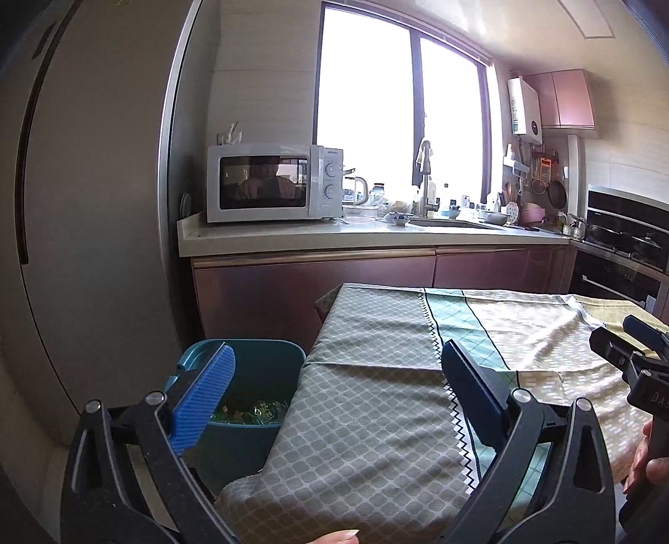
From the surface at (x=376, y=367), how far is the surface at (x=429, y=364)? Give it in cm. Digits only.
7.0
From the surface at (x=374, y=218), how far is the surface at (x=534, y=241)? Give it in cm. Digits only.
88.5
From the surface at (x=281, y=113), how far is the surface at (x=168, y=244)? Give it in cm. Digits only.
86.9
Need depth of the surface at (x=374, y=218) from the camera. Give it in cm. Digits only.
98.9
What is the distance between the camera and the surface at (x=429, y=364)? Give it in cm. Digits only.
28.3
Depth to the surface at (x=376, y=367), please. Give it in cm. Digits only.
26.9
